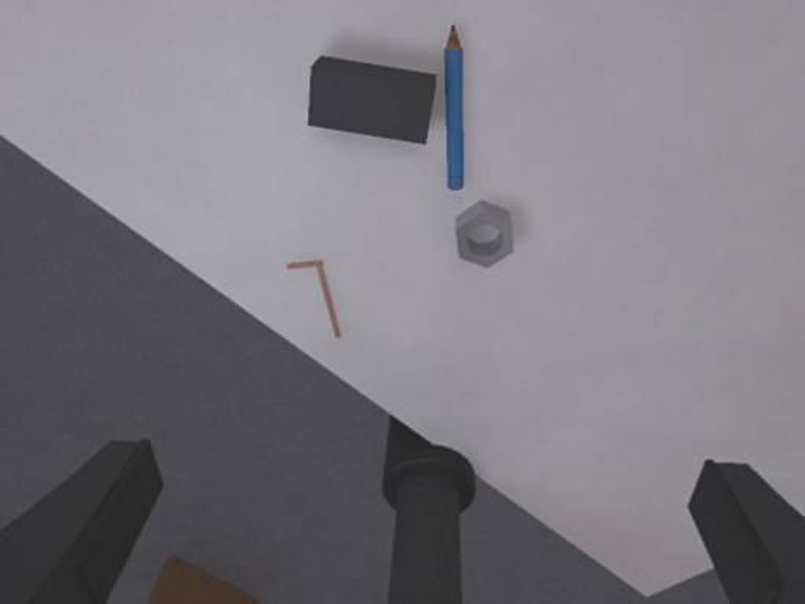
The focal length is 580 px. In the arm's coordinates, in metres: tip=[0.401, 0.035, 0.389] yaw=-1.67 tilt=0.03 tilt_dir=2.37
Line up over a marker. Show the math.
Marker: pixel (455, 112)
Spot straight below the gripper: (438, 93)
Error right in the picture ≈ 0.011 m
Error up in the picture ≈ -0.009 m
Picture right, in the arm's axes = (cos(yaw), sin(yaw)) = (cos(-1.67), sin(-1.67)) = (-0.099, -0.995)
Picture up, in the arm's axes = (-sin(yaw), cos(yaw)) = (0.995, -0.099)
Move = error right × picture right + error up × picture up = 0.011 × (-0.099, -0.995) + (-0.009) × (0.995, -0.099) = (-0.010, -0.010) m
New position = tip + move = (0.401, 0.035) + (-0.010, -0.010) = (0.391, 0.025) m
Distance to move = √((-0.010)² + (-0.010)²) = 0.014 m
Already lined up (within 0.02 m)? 0.014 < 0.02, so yes
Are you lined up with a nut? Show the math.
Nut: pixel (491, 247)
Spot straight below the gripper: (438, 93)
Error right in the picture ≈ 0.042 m
Error up in the picture ≈ -0.105 m
Picture right, in the arm's axes = (cos(yaw), sin(yaw)) = (cos(-1.67), sin(-1.67)) = (-0.099, -0.995)
Picture up, in the arm's axes = (-sin(yaw), cos(yaw)) = (0.995, -0.099)
Move = error right × picture right + error up × picture up = 0.042 × (-0.099, -0.995) + (-0.105) × (0.995, -0.099) = (-0.109, -0.031) m
New position = tip + move = (0.401, 0.035) + (-0.109, -0.031) = (0.292, 0.004) m
Distance to move = √((-0.109)² + (-0.031)²) = 0.113 m
Lined up (within 0.02 m)? 0.113 ≥ 0.02, so no
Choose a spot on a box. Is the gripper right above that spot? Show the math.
Box: pixel (371, 99)
Spot straight below the gripper: (438, 93)
Error right in the picture ≈ -0.040 m
Error up in the picture ≈ 0.003 m
Picture right, in the arm's axes = (cos(yaw), sin(yaw)) = (cos(-1.67), sin(-1.67)) = (-0.099, -0.995)
Picture up, in the arm's axes = (-sin(yaw), cos(yaw)) = (0.995, -0.099)
Move = error right × picture right + error up × picture up = -0.040 × (-0.099, -0.995) + 0.003 × (0.995, -0.099) = (0.007, 0.040) m
New position = tip + move = (0.401, 0.035) + (0.007, 0.040) = (0.408, 0.075) m
Distance to move = √(0.007² + 0.040²) = 0.041 m
Lined up (within 0.02 m)? 0.041 ≥ 0.02, so no
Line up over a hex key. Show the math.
Hex key: pixel (324, 290)
Spot straight below the gripper: (438, 93)
Error right in the picture ≈ -0.084 m
Error up in the picture ≈ -0.149 m
Picture right, in the arm's axes = (cos(yaw), sin(yaw)) = (cos(-1.67), sin(-1.67)) = (-0.099, -0.995)
Picture up, in the arm's axes = (-sin(yaw), cos(yaw)) = (0.995, -0.099)
Move = error right × picture right + error up × picture up = -0.084 × (-0.099, -0.995) + (-0.149) × (0.995, -0.099) = (-0.140, 0.098) m
New position = tip + move = (0.401, 0.035) + (-0.140, 0.098) = (0.261, 0.133) m
Distance to move = √((-0.140)² + 0.098²) = 0.171 m
Already lined up (within 0.02 m)? 0.171 ≥ 0.02, so no
